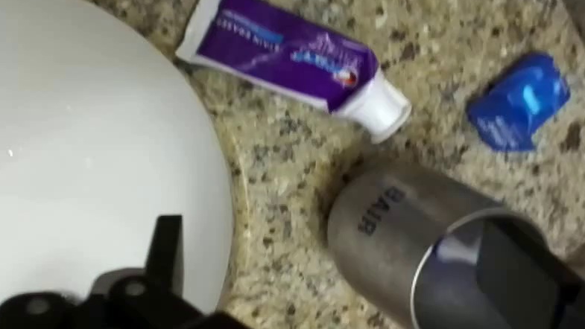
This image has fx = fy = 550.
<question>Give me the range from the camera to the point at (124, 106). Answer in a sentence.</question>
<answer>From where the picture was taken, the point at (124, 106) is about 29.0 cm away.</answer>
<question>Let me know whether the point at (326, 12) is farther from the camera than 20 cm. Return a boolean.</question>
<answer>true</answer>
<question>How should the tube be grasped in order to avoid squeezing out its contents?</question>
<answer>Gently, with light pressure.</answer>
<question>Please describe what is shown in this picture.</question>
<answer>The picture shows a purple tube with a white cap, a metal cup lying on its side, a crumpled blue item and a rounded white surface on a speckled stone countertop, with parts of a black gripper visible at the lower edge.</answer>
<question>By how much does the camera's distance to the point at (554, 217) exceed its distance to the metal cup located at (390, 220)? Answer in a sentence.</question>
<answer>The front-to-back separation from the metal cup located at (390, 220) back to the point at (554, 217) is 14.3 cm.</answer>
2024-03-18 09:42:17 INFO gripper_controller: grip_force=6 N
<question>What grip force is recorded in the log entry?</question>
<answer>The recorded grip force is 6 N.</answer>
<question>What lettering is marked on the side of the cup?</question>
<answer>The cup is marked with the letters "BAIR".</answer>
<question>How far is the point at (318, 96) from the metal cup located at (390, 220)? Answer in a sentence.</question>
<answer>A straight line from the point at (318, 96) to the metal cup located at (390, 220) would be 8.4 cm long.</answer>
